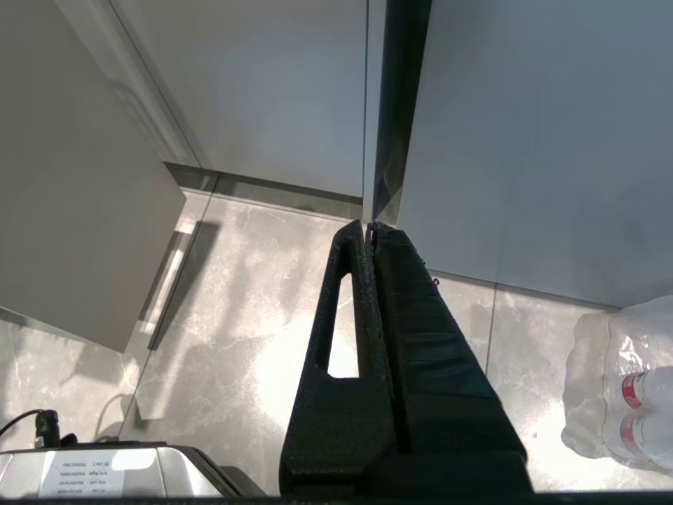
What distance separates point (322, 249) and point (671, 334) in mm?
570

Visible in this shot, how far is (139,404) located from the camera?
762 mm

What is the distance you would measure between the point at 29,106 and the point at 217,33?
221 millimetres

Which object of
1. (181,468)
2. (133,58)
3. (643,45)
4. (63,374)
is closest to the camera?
(643,45)

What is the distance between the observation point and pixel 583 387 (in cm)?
75.0

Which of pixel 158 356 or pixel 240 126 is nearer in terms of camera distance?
pixel 240 126

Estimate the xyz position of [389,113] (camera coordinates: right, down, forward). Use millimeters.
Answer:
(71, -187, 609)

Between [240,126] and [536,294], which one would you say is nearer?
[240,126]

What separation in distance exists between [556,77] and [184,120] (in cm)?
53.4

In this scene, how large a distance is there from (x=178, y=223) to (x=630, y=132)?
2.454 ft

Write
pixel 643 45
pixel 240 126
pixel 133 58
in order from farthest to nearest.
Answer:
pixel 240 126 → pixel 133 58 → pixel 643 45

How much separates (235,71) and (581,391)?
0.729m

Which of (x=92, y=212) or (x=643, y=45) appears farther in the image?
(x=92, y=212)

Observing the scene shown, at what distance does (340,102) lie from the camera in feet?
1.933

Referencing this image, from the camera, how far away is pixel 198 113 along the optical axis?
67.9cm

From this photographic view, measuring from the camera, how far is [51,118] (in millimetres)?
511

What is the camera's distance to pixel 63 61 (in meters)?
0.512

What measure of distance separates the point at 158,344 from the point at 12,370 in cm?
26.5

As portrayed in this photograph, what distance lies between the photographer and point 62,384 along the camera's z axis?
2.556 ft

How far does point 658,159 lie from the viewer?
440mm

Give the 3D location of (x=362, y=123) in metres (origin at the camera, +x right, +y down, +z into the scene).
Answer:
(0.035, -0.176, 0.617)

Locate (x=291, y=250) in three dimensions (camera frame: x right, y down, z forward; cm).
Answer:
(-8.5, -0.4, 85.4)

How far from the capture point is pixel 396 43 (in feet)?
1.671
